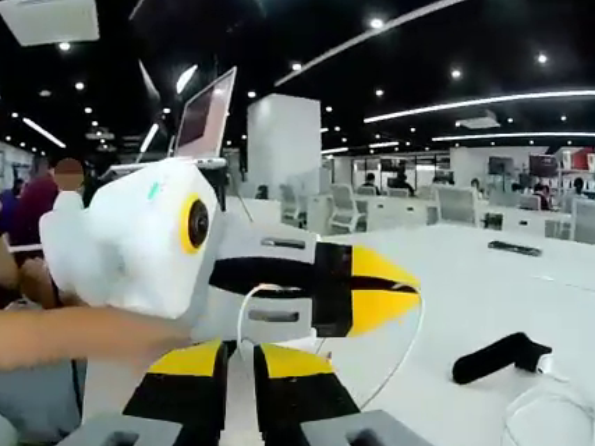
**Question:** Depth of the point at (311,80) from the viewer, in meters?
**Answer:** 4.51

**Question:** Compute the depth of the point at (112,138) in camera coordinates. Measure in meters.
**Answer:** 4.90

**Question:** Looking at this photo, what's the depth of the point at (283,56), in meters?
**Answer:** 3.76

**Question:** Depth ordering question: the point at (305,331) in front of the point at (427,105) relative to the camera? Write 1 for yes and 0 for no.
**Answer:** 1

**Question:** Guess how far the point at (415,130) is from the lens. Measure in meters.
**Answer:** 5.31

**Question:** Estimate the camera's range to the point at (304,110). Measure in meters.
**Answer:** 5.08

